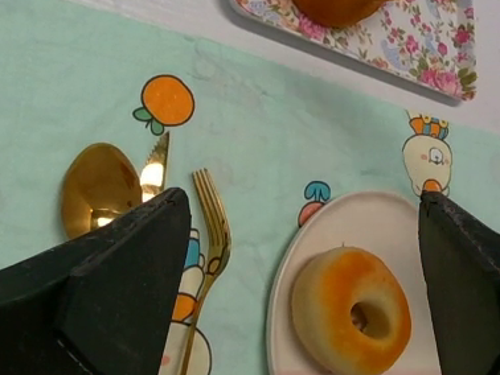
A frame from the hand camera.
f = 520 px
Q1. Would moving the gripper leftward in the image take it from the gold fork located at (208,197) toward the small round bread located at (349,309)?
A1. no

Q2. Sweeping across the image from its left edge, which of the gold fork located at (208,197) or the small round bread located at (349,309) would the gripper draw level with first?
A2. the gold fork

